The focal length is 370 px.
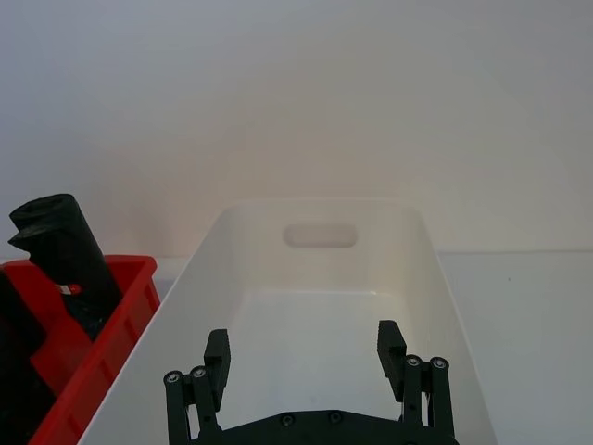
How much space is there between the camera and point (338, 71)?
35.8cm

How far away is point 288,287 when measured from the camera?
408mm

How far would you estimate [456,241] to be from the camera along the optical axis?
17.82 inches

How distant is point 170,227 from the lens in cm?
47.8

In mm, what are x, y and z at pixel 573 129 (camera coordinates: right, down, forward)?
(283, -96, 369)

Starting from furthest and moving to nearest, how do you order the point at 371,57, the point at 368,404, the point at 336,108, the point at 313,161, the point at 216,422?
the point at 313,161 → the point at 336,108 → the point at 371,57 → the point at 368,404 → the point at 216,422

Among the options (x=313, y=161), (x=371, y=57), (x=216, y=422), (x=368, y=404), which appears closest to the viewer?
(x=216, y=422)

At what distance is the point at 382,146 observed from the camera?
395 millimetres

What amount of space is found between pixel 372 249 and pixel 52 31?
38.7cm

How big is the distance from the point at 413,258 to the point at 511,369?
0.429 feet

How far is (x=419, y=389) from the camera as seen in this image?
128 millimetres

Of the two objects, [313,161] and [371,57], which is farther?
[313,161]

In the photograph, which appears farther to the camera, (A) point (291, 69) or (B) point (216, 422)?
(A) point (291, 69)

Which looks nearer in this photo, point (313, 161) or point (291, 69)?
point (291, 69)

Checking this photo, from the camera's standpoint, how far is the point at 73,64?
1.223ft

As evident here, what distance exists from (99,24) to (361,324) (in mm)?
389

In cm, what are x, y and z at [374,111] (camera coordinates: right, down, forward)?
(8.2, -11.5, 37.6)

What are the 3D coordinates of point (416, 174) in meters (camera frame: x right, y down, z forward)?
(0.136, -0.054, 0.411)

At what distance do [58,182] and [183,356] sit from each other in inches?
12.30

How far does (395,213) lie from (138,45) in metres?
0.301

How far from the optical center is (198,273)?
308 mm

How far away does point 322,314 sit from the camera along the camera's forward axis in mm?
378

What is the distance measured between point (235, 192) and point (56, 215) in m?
0.198
